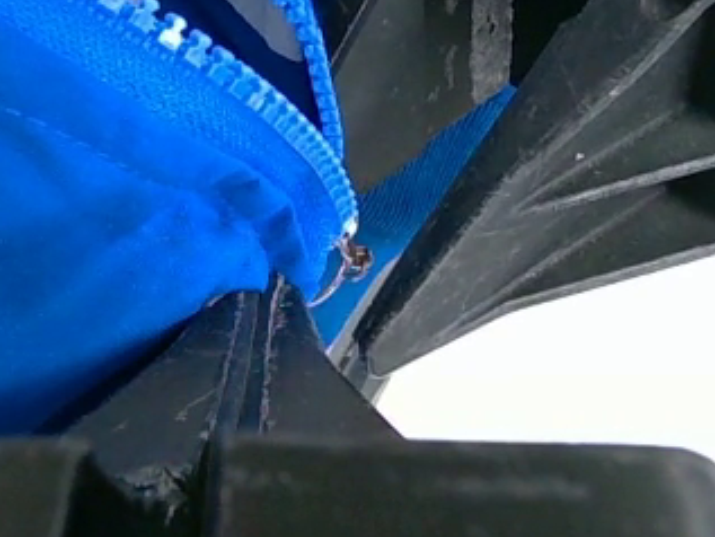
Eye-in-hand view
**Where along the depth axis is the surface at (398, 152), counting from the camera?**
Roughly 19.6 centimeters from the viewpoint.

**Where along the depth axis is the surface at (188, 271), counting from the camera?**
Roughly 13.2 centimeters from the viewpoint.

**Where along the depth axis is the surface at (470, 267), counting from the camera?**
Roughly 15.6 centimeters from the viewpoint.

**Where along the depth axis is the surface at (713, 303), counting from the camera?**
Roughly 53.3 centimeters from the viewpoint.

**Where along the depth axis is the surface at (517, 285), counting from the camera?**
Roughly 17.1 centimeters from the viewpoint.

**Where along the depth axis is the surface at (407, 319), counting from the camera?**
Roughly 15.5 centimeters from the viewpoint.

